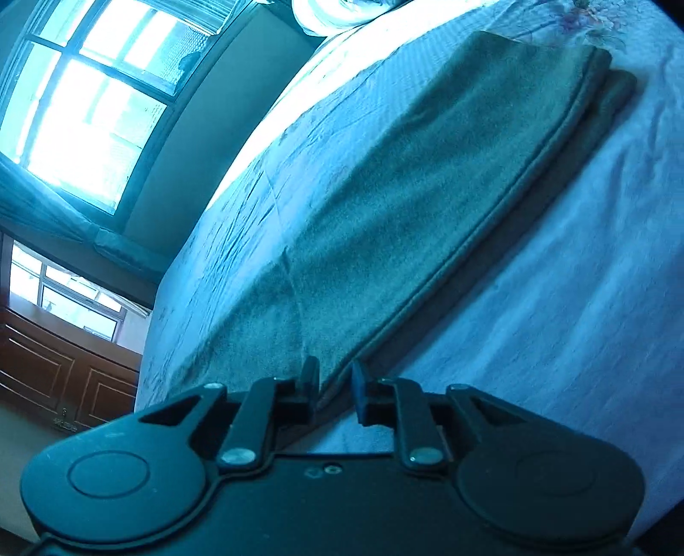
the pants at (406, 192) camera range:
0.201 meters
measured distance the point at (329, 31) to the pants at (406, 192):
0.956 meters
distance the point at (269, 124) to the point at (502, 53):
0.822 meters
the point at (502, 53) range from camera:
0.161 meters
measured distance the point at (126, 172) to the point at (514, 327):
2.275 meters
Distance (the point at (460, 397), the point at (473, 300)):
0.069 meters
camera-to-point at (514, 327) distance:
0.116 meters
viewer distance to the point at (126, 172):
1.666 meters
